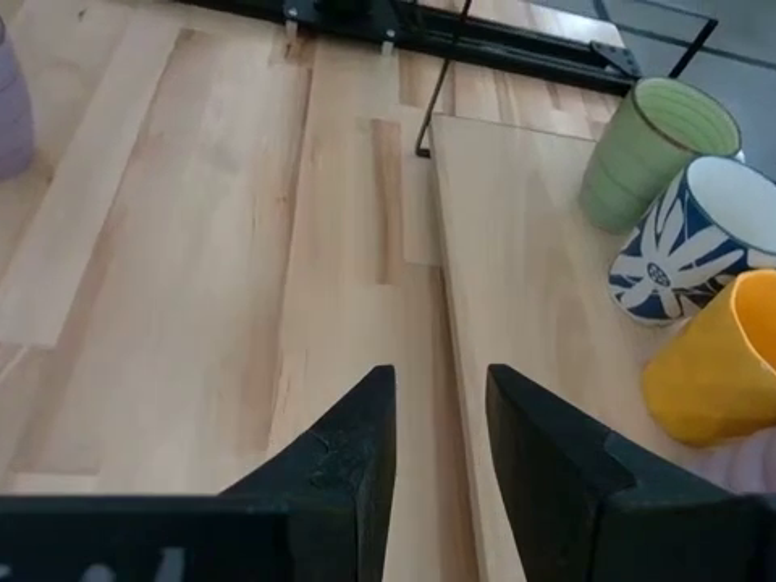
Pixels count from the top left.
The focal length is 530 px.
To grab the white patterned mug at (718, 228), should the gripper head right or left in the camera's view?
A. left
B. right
B. right
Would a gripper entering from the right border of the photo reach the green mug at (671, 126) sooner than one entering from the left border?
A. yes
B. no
A. yes
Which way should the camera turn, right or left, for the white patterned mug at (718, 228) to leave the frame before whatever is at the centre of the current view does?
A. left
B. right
A. left
